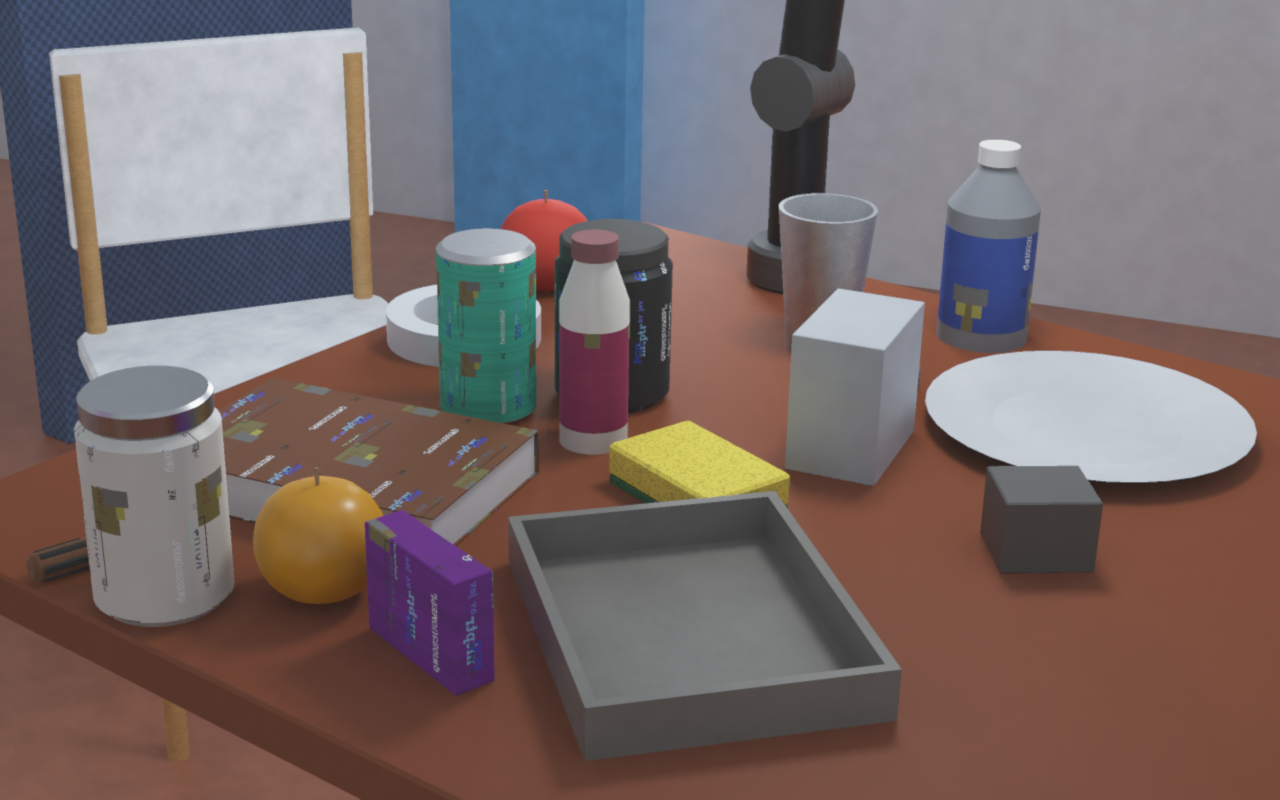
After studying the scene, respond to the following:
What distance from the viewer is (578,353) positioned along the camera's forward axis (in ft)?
3.871

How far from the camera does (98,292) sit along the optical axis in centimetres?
251.4

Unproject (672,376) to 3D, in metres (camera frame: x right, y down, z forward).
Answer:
(0.024, -0.017, 1.330)

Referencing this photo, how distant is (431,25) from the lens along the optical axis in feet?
14.176

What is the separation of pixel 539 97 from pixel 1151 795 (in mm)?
3253

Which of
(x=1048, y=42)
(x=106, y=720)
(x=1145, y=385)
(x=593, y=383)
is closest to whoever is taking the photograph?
(x=593, y=383)

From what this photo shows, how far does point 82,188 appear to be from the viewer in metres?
2.451

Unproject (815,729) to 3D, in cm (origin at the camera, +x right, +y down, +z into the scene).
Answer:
(8.7, 16.4, 91.4)

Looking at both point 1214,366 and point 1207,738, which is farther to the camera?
point 1214,366

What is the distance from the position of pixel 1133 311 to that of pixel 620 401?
2978 millimetres

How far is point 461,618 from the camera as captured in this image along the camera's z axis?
922mm

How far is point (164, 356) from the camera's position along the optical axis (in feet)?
8.090

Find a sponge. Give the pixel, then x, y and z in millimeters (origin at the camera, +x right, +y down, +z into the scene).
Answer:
(689, 467), at (30, 41, 1127)

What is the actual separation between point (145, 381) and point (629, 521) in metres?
0.284

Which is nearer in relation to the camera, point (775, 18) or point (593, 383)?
point (593, 383)

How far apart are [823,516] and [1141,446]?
243 millimetres

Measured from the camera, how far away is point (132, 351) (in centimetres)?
248.0

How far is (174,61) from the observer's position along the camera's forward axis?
8.043 ft

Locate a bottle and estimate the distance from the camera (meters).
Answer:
(989, 255), 1.353 meters
